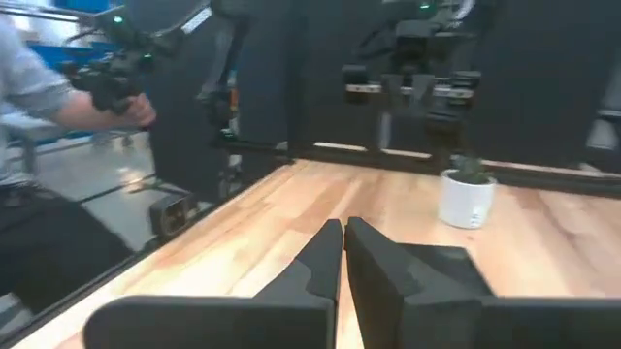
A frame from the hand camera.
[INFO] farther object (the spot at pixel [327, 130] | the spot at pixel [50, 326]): spot at pixel [327, 130]
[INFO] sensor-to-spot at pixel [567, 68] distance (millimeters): 1180
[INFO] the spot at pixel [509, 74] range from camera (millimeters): 1236
